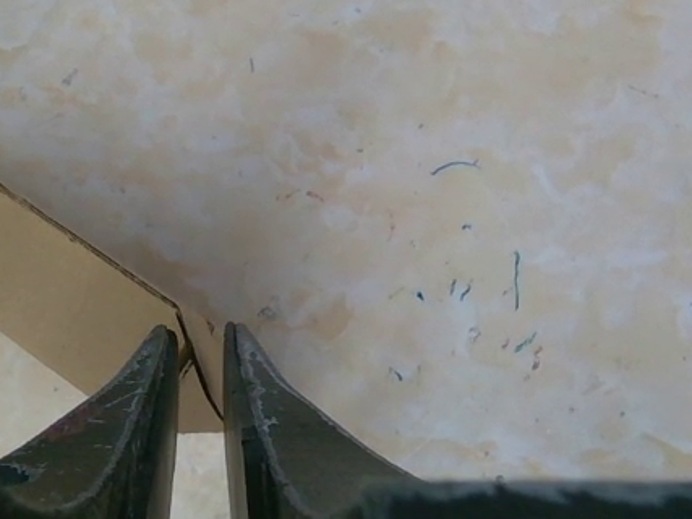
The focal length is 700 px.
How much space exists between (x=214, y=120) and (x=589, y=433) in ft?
0.666

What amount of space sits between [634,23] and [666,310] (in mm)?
128

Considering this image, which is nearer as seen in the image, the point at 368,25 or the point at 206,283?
the point at 206,283

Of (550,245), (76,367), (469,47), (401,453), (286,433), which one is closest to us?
(286,433)

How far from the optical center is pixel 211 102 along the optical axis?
0.323m

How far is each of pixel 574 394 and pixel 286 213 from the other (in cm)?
13.6

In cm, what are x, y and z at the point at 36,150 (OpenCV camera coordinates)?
(-14.9, -5.3, 31.8)

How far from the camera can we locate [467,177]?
313mm

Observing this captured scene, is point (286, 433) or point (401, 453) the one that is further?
point (401, 453)

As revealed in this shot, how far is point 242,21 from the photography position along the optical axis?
1.095ft

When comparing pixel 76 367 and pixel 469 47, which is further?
pixel 469 47

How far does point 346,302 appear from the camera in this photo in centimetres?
30.0

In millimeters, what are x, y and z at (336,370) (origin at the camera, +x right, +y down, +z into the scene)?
(-5, 45, 293)

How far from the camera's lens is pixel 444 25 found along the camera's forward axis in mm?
331

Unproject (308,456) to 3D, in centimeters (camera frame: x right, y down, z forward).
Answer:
(-0.5, 2.3, 8.3)

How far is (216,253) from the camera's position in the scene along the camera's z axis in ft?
1.000

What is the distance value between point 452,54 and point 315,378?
0.158m

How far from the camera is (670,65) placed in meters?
0.326

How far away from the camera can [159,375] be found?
0.111m

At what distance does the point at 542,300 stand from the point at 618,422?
5.3cm

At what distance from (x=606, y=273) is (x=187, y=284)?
0.565 ft

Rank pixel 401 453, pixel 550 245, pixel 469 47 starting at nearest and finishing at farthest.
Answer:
pixel 401 453, pixel 550 245, pixel 469 47

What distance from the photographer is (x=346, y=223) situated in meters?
0.309
